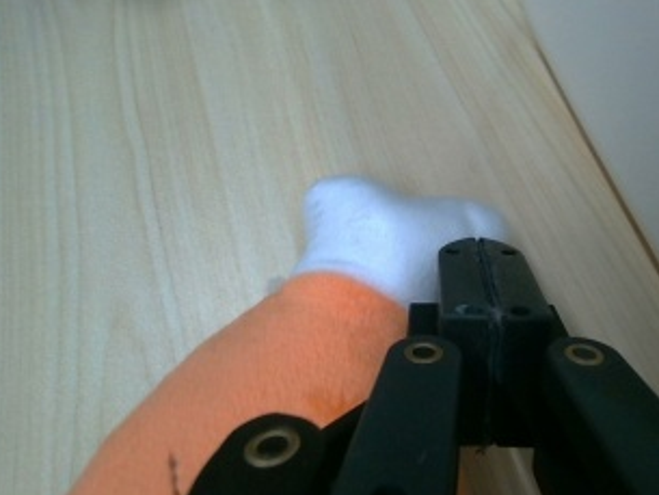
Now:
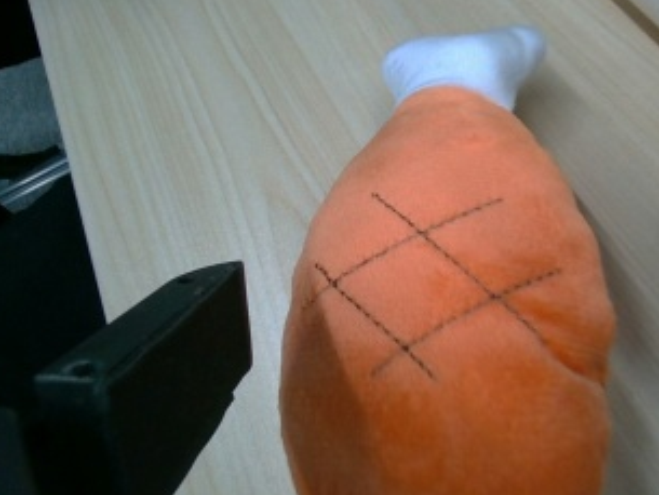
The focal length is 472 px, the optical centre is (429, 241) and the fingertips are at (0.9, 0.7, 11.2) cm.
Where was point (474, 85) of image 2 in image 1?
[388, 285]
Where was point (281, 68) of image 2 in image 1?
[180, 144]
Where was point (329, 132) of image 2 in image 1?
[212, 249]
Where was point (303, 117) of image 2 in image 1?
[187, 220]
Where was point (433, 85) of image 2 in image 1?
[337, 269]
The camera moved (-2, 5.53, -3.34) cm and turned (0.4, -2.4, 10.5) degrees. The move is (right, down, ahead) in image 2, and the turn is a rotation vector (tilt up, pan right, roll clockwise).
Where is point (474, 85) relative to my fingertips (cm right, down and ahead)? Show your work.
Match in image 1: (388, 285)
Lens distortion: small
Corrected for the turn = (388, 285) rotated by (-0.4, 2.4, -10.5) degrees = (417, 293)
Parallax in y = 293 − 85 = 208 px
Pixels from centre = 293 − 241 = 52 px
Depth = (focal length × move down − pixels from centre × move ahead) ÷ parallax = (472 × 5.53 − 52 × (-3.34)) ÷ 208 = (2610.16 − (-173.68)) ÷ 208 = 2783.84 ÷ 208 = 13.4 cm
Right of the camera = (x − centre x) × depth ÷ focal length = (474 − 429) × 13.4 ÷ 472 = 1.3 cm
Down from the camera = (y − centre y) × depth ÷ focal length = (85 − 241) × 13.4 ÷ 472 = -4.4 cm
From the fingertips = (right, down, depth) − fingertips = (1.3, -4.4, 13.4) − (0.9, 0.7, 11.2) = (0.4, -5.1, 2.2) cm
Between the fingers? no
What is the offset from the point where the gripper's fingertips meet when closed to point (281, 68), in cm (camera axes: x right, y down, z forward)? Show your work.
Match in image 1: (180, 144)
Lens distortion: small
Corrected for the turn = (180, 144) rotated by (-0.4, 2.4, -10.5) degrees = (192, 194)
Parallax in y = 194 − 68 = 126 px
Pixels from centre = 194 − 241 = -47 px
Depth = (focal length × move down − pixels from centre × move ahead) ÷ parallax = (472 × 5.53 − (-47) × (-3.34)) ÷ 126 = (2610.16 − 156.98) ÷ 126 = 2453.18 ÷ 126 = 19.5 cm
Right of the camera = (x − centre x) × depth ÷ focal length = (281 − 429) × 19.5 ÷ 472 = -6.1 cm
Down from the camera = (y − centre y) × depth ÷ focal length = (68 − 241) × 19.5 ÷ 472 = -7.1 cm
From the fingertips = (right, down, depth) − fingertips = (-6.1, -7.1, 19.5) − (0.9, 0.7, 11.2) = (-7.0, -7.8, 8.3) cm
Between the fingers? no
